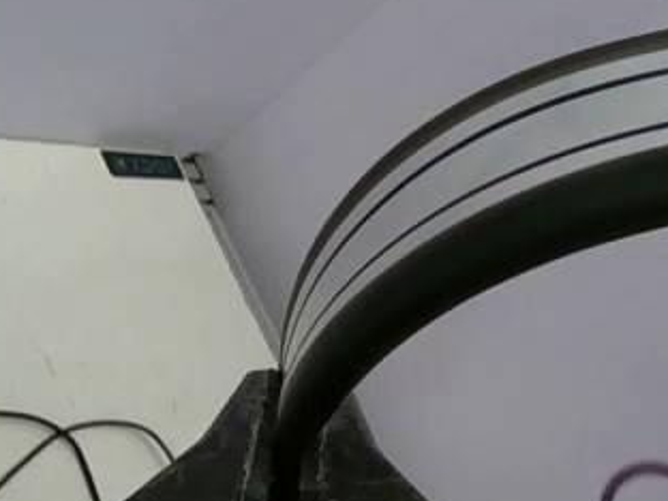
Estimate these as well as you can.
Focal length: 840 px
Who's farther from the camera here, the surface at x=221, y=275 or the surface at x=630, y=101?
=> surface at x=221, y=275
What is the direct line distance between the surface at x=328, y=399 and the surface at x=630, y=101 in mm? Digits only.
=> 49
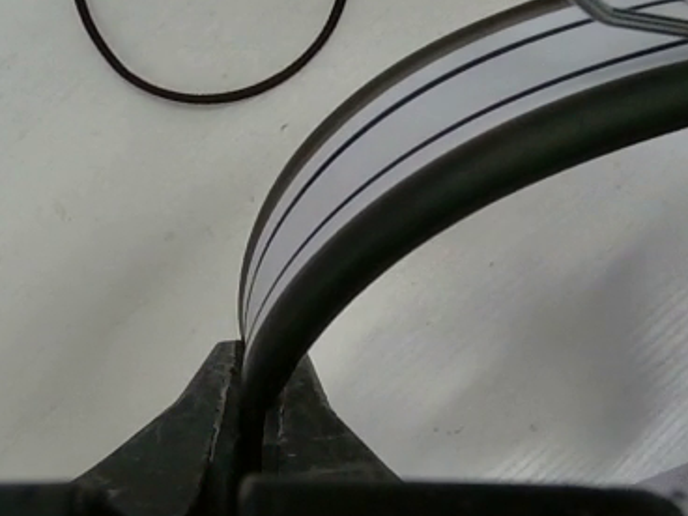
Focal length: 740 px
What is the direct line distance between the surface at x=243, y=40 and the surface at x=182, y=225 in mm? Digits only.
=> 91
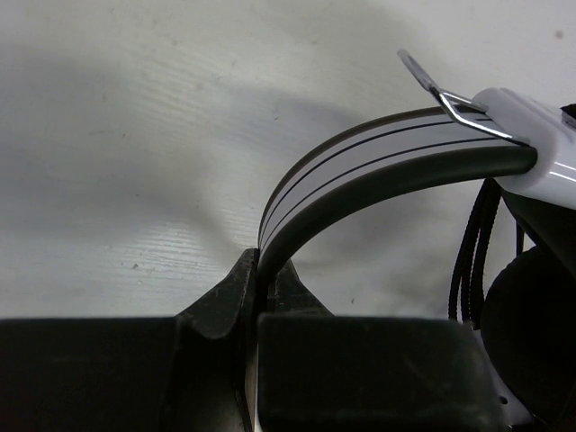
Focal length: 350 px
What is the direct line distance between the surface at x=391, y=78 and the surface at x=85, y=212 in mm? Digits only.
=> 191
